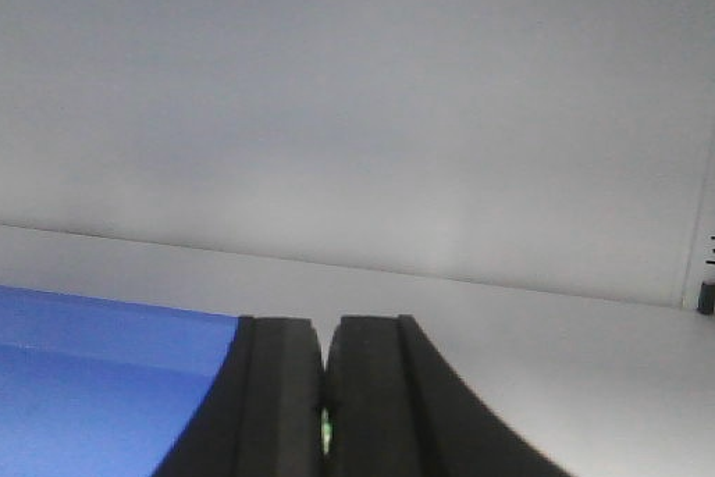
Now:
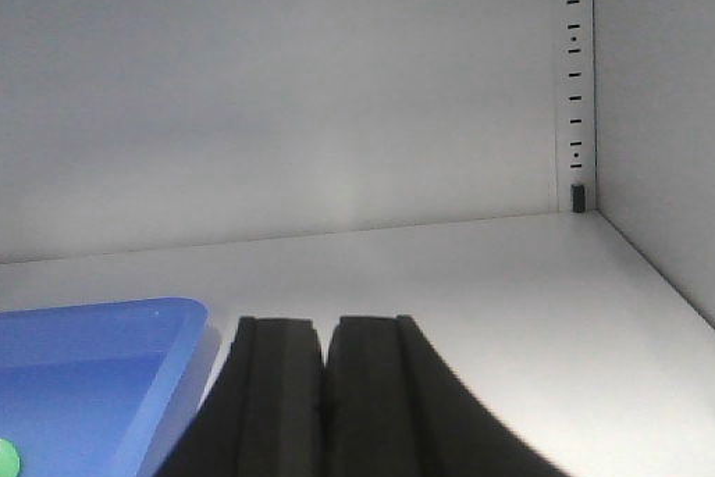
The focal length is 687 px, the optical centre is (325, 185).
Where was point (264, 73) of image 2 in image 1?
[389, 96]
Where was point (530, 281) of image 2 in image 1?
[647, 387]
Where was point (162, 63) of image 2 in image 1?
[285, 66]
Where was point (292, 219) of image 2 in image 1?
[384, 252]
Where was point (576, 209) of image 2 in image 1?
[702, 309]
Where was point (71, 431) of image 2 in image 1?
[132, 449]
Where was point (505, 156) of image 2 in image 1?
[633, 235]
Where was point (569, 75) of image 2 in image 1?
out of view
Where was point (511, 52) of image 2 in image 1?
[665, 124]
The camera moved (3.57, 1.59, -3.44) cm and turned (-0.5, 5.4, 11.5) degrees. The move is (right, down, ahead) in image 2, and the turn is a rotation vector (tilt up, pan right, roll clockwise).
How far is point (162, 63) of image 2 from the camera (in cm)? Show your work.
In image 1: (285, 66)
Lens distortion: small
Without the rotation = (285, 66) rotated by (0.5, -5.4, -11.5) degrees = (196, 75)
Disparity in x = 196 - 162 = 34 px
Pixels from centre = 196 - 325 = -129 px
Depth = (focal length * move right - pixels from centre * move ahead) / disparity = (687 * 3.57 - (-129) * (-3.44)) / 34 = (2452.59 - 443.76) / 34 = 2008.83 / 34 = 59.1 cm
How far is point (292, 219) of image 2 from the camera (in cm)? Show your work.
In image 1: (384, 252)
Lens distortion: small
Without the rotation = (384, 252) rotated by (0.5, -5.4, -11.5) degrees = (331, 239)
Disparity in x = 331 - 292 = 39 px
Pixels from centre = 331 - 325 = 6 px
Depth = (focal length * move right - pixels from centre * move ahead) / disparity = (687 * 3.57 - 6 * (-3.44)) / 39 = (2452.59 - (-20.64)) / 39 = 2473.23 / 39 = 63.4 cm
